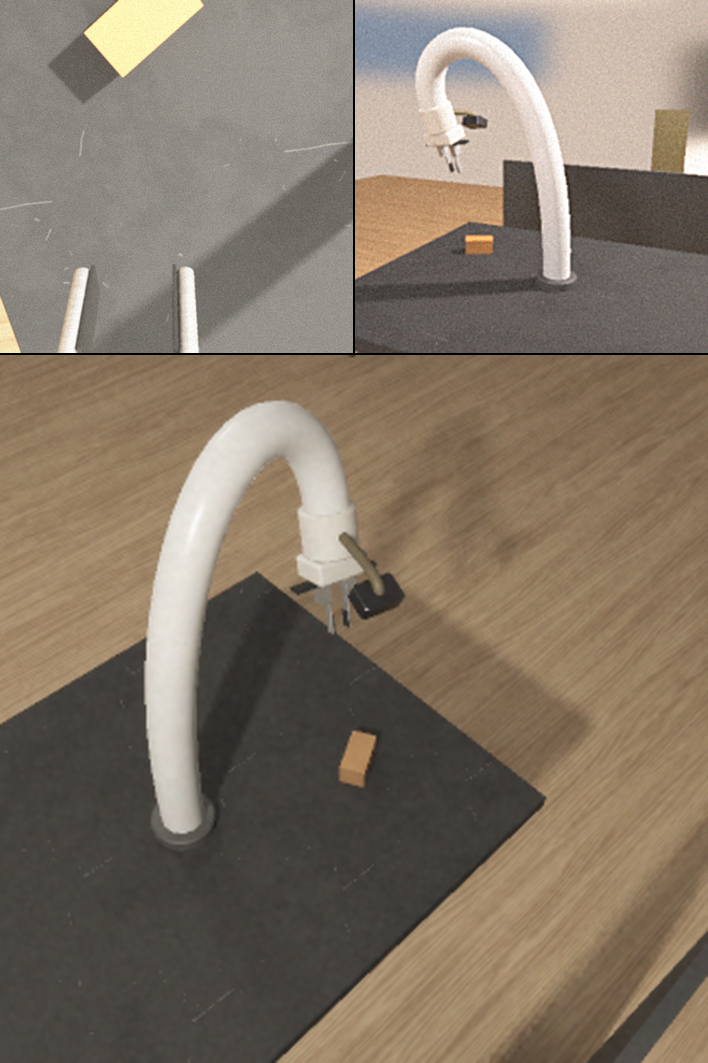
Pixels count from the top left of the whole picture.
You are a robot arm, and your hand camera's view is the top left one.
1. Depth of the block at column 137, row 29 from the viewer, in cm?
27.6 cm
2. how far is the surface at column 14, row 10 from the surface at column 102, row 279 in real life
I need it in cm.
22.7 cm
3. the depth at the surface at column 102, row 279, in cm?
37.4 cm
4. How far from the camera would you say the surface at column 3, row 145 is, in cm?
32.7 cm
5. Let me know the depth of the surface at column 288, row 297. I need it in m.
0.401 m
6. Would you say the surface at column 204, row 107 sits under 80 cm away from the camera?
Yes
